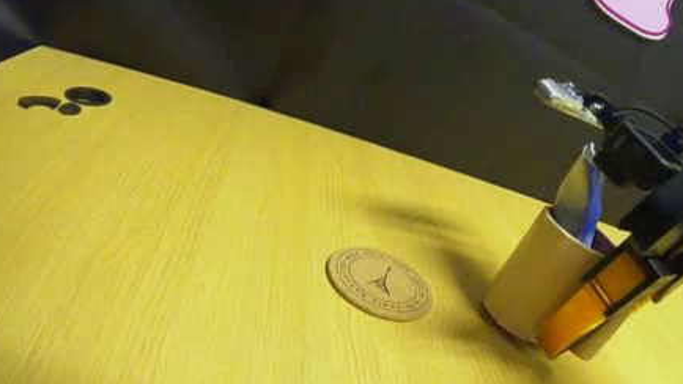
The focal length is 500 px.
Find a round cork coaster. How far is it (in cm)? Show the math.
Pixel: (380, 284)
Opposite edges: (328, 258), (429, 309)
Size in the image = sqrt((429 - 328)**2 + (309 - 258)**2) = 113 px
Real size ~ 9.3 cm
Depth = focal length * real size / size in the image = 500 * 9.3 / 113 = 41.2 cm
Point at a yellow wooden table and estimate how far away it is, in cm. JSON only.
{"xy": [57, 262], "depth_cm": 27.7}
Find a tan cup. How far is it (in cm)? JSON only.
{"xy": [537, 269], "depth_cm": 37.9}
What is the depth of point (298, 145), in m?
0.595
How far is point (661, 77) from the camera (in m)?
0.620
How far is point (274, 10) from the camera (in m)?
0.555
